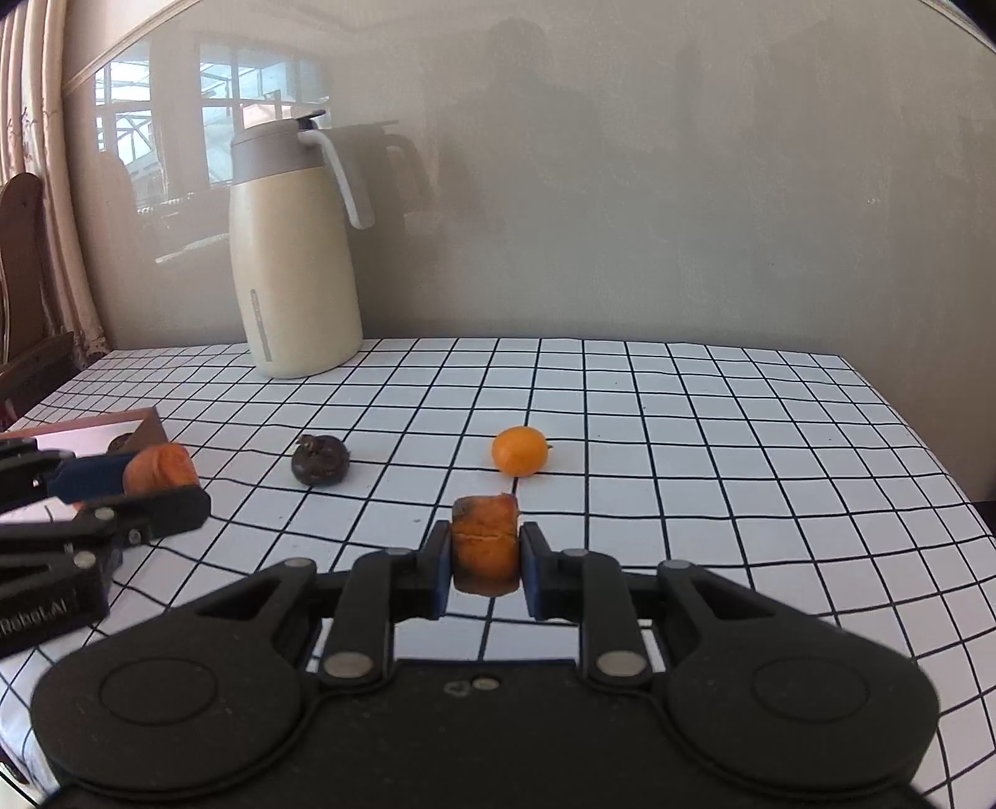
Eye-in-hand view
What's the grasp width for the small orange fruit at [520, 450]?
3.6 centimeters.
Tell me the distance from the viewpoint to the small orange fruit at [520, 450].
29.4 centimeters.
